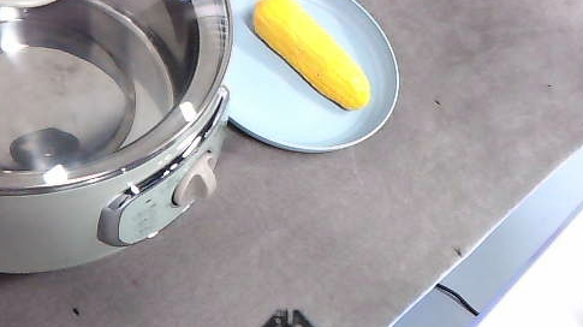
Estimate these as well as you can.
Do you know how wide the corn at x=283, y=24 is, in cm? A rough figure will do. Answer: 4 centimetres
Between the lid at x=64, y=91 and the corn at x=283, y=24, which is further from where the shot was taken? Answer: The corn
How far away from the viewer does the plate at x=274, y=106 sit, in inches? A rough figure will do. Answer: 19 inches
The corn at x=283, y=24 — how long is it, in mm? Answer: 133 millimetres
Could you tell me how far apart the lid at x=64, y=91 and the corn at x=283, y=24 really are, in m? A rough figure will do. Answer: 0.20 metres
